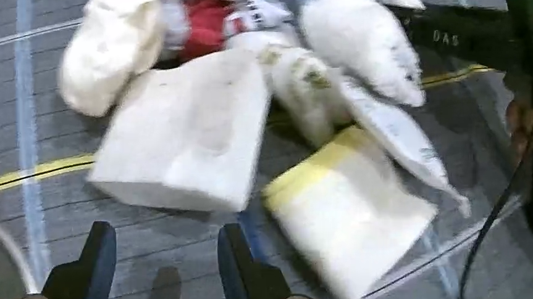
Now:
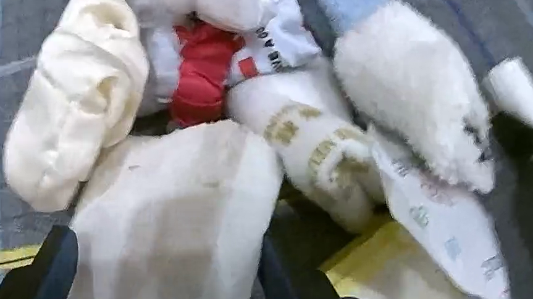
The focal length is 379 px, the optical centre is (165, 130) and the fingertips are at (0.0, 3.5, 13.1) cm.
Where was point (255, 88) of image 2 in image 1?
[244, 38]
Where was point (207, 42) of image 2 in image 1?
[208, 7]
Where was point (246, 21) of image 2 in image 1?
out of view
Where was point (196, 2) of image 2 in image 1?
out of view
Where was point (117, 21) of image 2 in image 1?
out of view
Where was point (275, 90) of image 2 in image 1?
[259, 38]
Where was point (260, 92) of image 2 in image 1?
[249, 39]
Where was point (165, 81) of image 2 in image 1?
[175, 34]
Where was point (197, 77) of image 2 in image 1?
[202, 29]
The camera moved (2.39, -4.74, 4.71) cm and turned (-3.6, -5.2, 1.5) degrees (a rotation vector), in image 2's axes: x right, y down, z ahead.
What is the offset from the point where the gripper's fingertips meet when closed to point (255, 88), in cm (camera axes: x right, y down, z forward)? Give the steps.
Same point in image 1: (244, 38)
Lens distortion: small
With the camera's turn undone = (244, 38) rotated by (3.6, 5.2, -1.5) degrees = (280, 7)
Disparity in y = 7 − 88 = -81 px
Pixels from centre = 7 − 130 = -123 px
Depth = (focal length × move down − pixels from centre × move ahead) / disparity = (379 × (-4.74) − (-123) × 4.71) / (-81) = (-1796.46 − (-579.33)) / (-81) = -1217.13 / (-81) = 15.0 cm
Right of the camera = (x − centre x) × depth / focal length = (255 − 165) × 15.0 / 379 = 3.6 cm
Down from the camera = (y − centre y) × depth / focal length = (88 − 130) × 15.0 / 379 = -1.7 cm
Offset = (right, down, depth) − fingertips = (3.6, -1.7, 15.0) − (0.0, 3.5, 13.1) = (3.6, -5.2, 1.9) cm
If I closed now, would that point be between the fingertips? no
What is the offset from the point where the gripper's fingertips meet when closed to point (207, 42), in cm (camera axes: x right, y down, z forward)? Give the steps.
Same point in image 1: (208, 7)
Lens distortion: too large to triangulate
Depth ≈ 15.5 cm
Right of the camera = (x − centre x) × depth / focal length = (207 − 165) × 15.5 / 379 = 1.7 cm
Down from the camera = (y − centre y) × depth / focal length = (42 − 130) × 15.5 / 379 = -3.6 cm
Offset = (right, down, depth) − fingertips = (1.7, -3.6, 15.5) − (0.0, 3.5, 13.1) = (1.7, -7.1, 2.4) cm
If I closed now, would that point be between the fingertips? no
